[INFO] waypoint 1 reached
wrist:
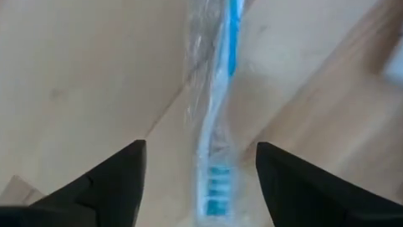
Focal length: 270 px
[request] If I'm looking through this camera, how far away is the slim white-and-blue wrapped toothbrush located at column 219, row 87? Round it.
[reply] Approximately 13 cm.
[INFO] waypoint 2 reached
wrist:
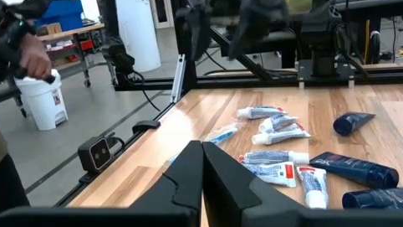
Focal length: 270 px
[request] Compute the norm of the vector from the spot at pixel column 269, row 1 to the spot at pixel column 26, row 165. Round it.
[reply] Approximately 251 cm.
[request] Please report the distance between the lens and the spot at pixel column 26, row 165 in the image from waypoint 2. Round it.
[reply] Approximately 222 cm.
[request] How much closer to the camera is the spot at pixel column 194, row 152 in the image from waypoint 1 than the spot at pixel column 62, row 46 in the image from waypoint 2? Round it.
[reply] 369 cm.
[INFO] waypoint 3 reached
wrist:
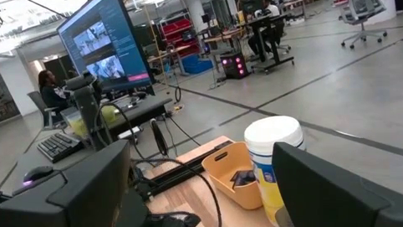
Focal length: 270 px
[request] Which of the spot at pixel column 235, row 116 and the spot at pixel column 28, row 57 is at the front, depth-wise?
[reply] The spot at pixel column 235, row 116.
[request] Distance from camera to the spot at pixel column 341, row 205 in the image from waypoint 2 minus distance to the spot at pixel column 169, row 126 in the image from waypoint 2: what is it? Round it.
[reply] Approximately -26 cm.
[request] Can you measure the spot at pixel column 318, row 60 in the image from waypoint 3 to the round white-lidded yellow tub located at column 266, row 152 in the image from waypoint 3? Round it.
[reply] Approximately 475 cm.
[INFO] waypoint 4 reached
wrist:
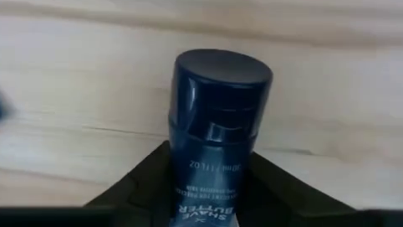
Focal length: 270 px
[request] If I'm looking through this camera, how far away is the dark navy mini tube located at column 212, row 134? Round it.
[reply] Approximately 7 cm.
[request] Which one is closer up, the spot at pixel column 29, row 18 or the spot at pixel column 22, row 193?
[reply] The spot at pixel column 29, row 18.
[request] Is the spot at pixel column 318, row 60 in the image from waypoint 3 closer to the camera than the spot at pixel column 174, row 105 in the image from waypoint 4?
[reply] Nope.
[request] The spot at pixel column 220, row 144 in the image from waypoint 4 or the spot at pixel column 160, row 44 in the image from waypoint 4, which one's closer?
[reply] The spot at pixel column 220, row 144 in the image from waypoint 4.
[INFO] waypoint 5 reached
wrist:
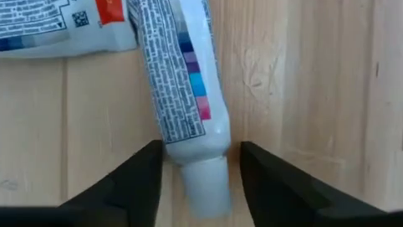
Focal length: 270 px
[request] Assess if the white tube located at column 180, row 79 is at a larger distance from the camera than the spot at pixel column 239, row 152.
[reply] Nope.
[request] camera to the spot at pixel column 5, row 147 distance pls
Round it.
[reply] Approximately 10 cm.
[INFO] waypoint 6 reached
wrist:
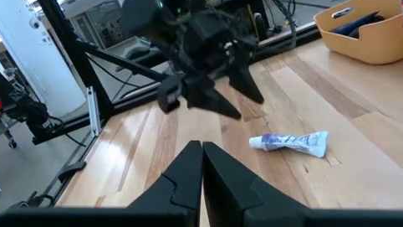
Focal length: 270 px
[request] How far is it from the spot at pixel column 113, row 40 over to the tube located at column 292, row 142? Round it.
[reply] Approximately 515 cm.
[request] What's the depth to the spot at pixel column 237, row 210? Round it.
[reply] Approximately 6 cm.
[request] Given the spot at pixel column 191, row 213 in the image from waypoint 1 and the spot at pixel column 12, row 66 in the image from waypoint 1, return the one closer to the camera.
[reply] The spot at pixel column 12, row 66 in the image from waypoint 1.
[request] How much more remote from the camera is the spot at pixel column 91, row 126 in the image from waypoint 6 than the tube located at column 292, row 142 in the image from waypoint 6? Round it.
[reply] Approximately 35 cm.
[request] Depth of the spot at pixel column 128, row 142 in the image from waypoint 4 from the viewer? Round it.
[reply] Approximately 13 cm.
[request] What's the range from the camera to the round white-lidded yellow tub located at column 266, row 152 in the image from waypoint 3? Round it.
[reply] Approximately 51 cm.
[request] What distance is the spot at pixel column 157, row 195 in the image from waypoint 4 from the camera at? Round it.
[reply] Approximately 7 cm.
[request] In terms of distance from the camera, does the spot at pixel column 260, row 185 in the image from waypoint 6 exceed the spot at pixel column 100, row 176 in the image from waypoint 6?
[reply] Nope.
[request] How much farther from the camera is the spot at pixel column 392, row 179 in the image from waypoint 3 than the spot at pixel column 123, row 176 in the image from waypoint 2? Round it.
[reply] 139 cm.
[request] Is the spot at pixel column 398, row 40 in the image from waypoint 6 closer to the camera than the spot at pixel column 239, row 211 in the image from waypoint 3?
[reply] Yep.
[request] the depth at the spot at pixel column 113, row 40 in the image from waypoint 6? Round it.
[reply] Approximately 498 cm.
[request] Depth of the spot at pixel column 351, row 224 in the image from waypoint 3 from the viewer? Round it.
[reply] Approximately 7 cm.
